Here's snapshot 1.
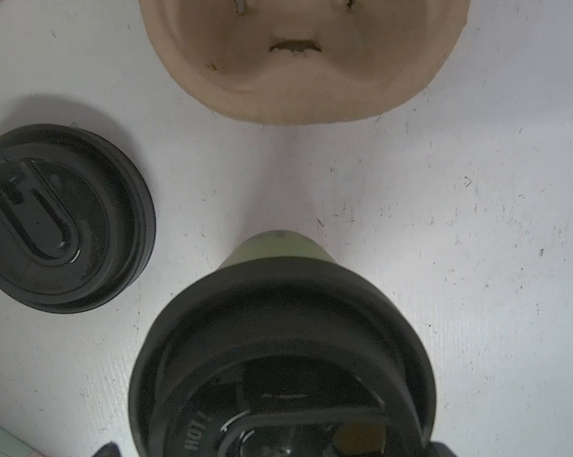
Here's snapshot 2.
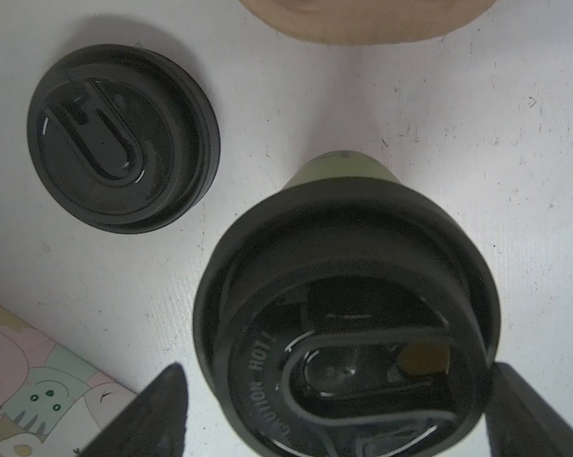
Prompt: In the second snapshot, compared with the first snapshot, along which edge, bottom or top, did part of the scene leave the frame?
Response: top

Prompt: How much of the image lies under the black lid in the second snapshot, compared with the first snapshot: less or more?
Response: more

